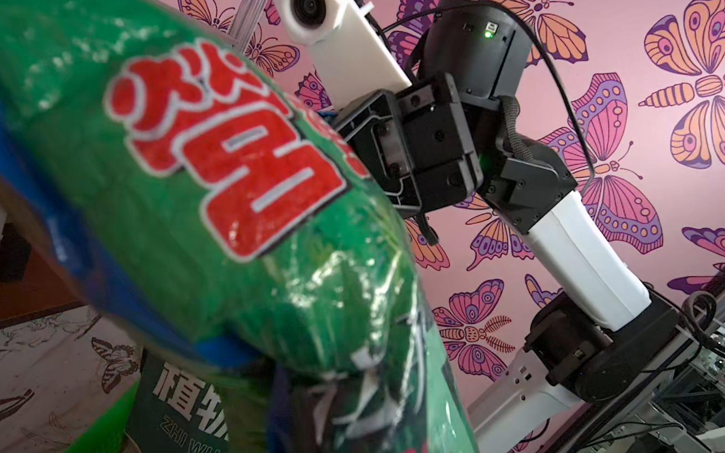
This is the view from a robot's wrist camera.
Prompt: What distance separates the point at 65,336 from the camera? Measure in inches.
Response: ~19.7 inches

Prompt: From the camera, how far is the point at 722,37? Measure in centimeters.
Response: ~60.9 centimeters

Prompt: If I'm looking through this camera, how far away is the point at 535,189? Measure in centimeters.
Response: ~27.1 centimeters

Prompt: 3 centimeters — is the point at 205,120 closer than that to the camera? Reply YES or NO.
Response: NO

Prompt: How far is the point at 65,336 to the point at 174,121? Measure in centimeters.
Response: ~60.4 centimeters

